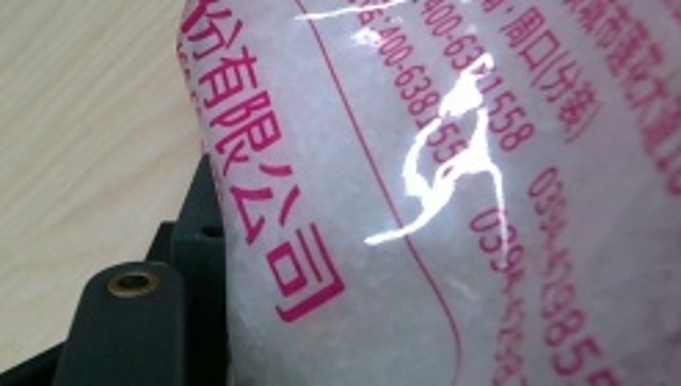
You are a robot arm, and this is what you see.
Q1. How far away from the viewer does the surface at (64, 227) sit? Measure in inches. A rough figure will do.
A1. I'd estimate 7 in.

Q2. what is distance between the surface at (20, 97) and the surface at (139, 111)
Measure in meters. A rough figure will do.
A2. ~0.06 m

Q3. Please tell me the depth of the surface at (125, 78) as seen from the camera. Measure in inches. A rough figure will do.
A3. It's roughly 8 in from the lens.

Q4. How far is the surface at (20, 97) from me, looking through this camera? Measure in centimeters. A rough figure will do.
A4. Around 22 cm.

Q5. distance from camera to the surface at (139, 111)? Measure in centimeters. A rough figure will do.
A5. I'd say 20 cm.

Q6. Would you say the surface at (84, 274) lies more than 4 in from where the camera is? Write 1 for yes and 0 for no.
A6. 1

